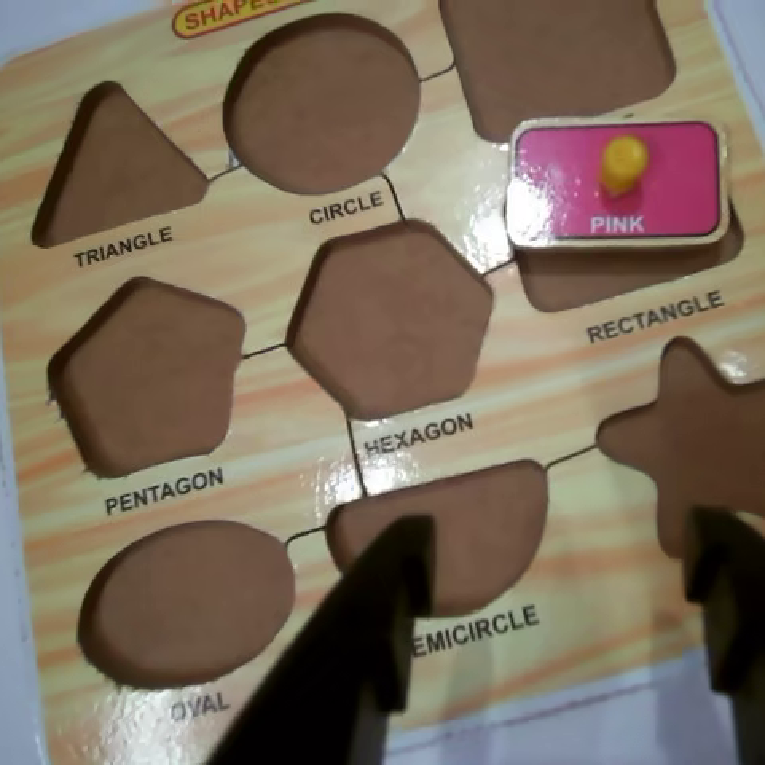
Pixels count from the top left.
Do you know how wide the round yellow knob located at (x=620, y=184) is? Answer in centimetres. Just about 1.4 centimetres.
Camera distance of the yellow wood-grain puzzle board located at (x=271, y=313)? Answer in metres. Looks like 0.458 metres.
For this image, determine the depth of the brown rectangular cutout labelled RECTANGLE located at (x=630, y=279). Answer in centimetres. Around 43.8 centimetres.
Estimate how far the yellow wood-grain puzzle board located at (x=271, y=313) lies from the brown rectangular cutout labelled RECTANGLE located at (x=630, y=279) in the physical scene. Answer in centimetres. approx 12.0 centimetres
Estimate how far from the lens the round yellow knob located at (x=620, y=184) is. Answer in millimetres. 432 millimetres, roughly.
